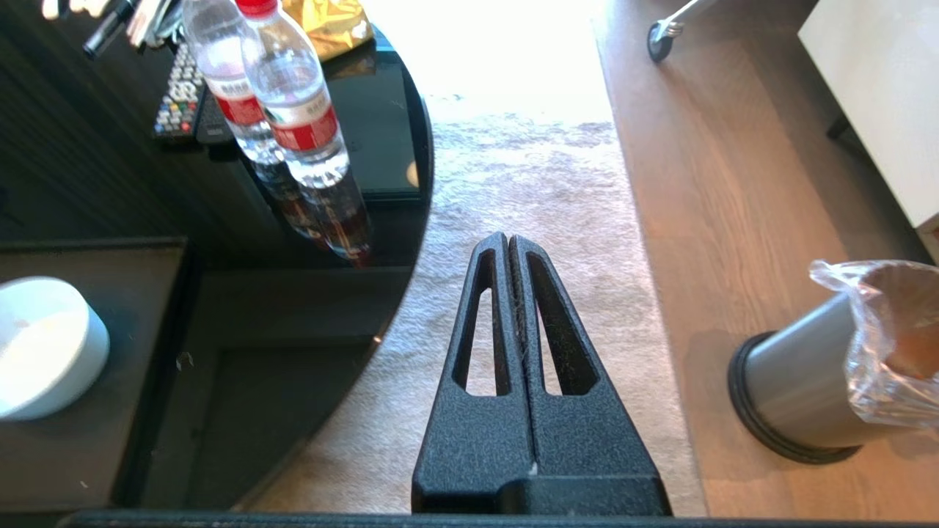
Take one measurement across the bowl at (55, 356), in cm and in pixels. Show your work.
Physical span ≈ 11.8 cm
Edge pixels: (55, 278), (55, 412)
Apparent span = 412 - 278 = 134 px
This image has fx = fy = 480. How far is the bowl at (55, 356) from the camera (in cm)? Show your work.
Depth = focal length * physical span / apparent span = 480 * 11.8 / 134 = 42.3 cm
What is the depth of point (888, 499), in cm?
74.0
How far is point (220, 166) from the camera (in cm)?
54.2
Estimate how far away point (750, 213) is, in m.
1.02
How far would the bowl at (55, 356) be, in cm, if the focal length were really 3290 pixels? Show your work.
Depth = focal length * physical span / apparent span = 3290 * 11.8 / 134 = 289.7 cm
